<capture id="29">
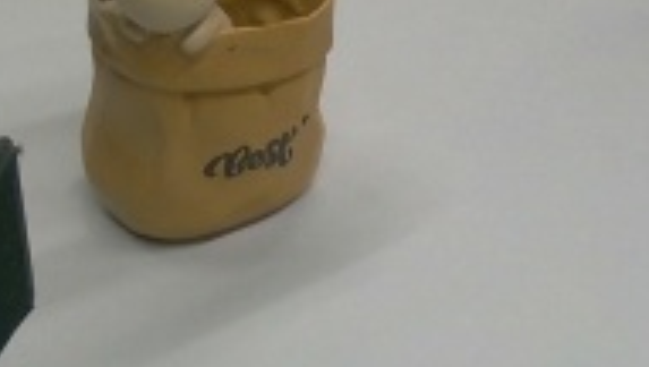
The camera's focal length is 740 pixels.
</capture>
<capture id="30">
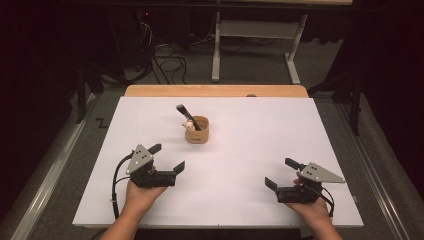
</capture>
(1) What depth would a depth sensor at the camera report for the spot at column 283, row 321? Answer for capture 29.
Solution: Somewhere near 22.6 cm.
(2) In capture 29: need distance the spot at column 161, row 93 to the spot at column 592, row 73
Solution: I get 24.5 cm.
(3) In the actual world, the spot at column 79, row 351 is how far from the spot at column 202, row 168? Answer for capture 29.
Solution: 6.3 cm or so.
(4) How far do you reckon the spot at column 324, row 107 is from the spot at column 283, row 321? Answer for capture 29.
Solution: Approximately 12.3 cm.
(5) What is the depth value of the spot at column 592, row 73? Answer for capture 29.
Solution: Maybe 37.1 cm.
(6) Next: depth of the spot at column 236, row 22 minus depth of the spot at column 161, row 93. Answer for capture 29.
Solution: The spot at column 236, row 22 is 5.8 cm farther back.
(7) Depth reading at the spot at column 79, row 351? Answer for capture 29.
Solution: The spot at column 79, row 351 sits about 21.1 cm away.
